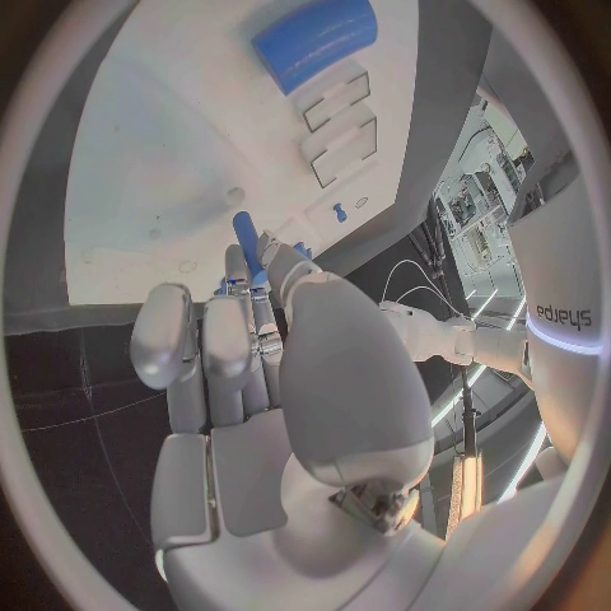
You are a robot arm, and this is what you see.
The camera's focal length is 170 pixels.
### In this image, is the spot at pixel <425, 178> over 60 centimetres away from the camera? Reply YES or NO.
NO

### Depth estimate for the spot at pixel <315, 217>, please. Use centimetres. Round it. Say it as you would aloud.
Twenty-three centimetres

### Please tell me the depth of the spot at pixel <441, 273> as seen from the camera. Use centimetres. Round it. Say it as you would aloud.
Fifty-nine centimetres

### quick check: the spot at pixel <405, 169> or the spot at pixel <355, 275> closer to cam?
The spot at pixel <405, 169>

### Camera distance of the spot at pixel <178, 178> in centimetres? Round it. Say it as you would aloud.
Ten centimetres

### how far away is the spot at pixel <294, 241> from the camera in this shot
Use centimetres. Round it. Say it as you would aloud.
Twenty-seven centimetres

